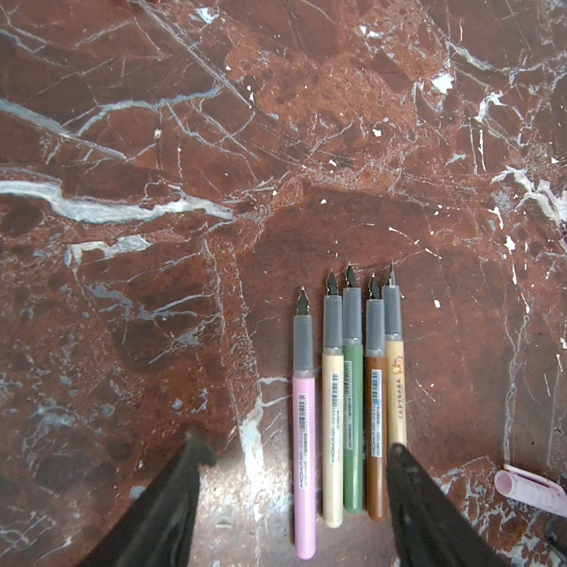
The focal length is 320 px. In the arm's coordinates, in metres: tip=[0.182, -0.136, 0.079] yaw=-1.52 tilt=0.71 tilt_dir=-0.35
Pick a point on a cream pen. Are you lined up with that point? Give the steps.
Cream pen: at (333, 351)
Going straight down, the gripper lands at: (244, 416)
Offset right in the image ≈ 0.047 m
Offset up in the image ≈ 0.030 m
Image right, in the arm's axes = (cos(yaw), sin(yaw)) = (cos(-1.52), sin(-1.52)) = (0.051, -0.999)
Image up, in the arm's axes = (-sin(yaw), cos(yaw)) = (0.999, 0.051)
Move = offset right × image right + offset up × image up = 0.047 × (0.051, -0.999) + 0.030 × (0.999, 0.051) = (0.032, -0.045) m
Goal = tip + move = (0.182, -0.136) + (0.032, -0.045) = (0.214, -0.181) m
Distance to move = √(0.032² + (-0.045)²) = 0.055 m
Lined up (within 0.02 m)? 0.055 ≥ 0.02, so no
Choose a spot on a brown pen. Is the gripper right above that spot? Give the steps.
Brown pen: at (374, 367)
Going straight down, the gripper lands at: (244, 416)
Offset right in the image ≈ 0.071 m
Offset up in the image ≈ 0.021 m
Image right, in the arm's axes = (cos(yaw), sin(yaw)) = (cos(-1.52), sin(-1.52)) = (0.051, -0.999)
Image up, in the arm's axes = (-sin(yaw), cos(yaw)) = (0.999, 0.051)
Move = offset right × image right + offset up × image up = 0.071 × (0.051, -0.999) + 0.021 × (0.999, 0.051) = (0.025, -0.070) m
Goal = tip + move = (0.182, -0.136) + (0.025, -0.070) = (0.207, -0.206) m
Distance to move = √(0.025² + (-0.070)²) = 0.074 m
Lined up (within 0.02 m)? 0.074 ≥ 0.02, so no
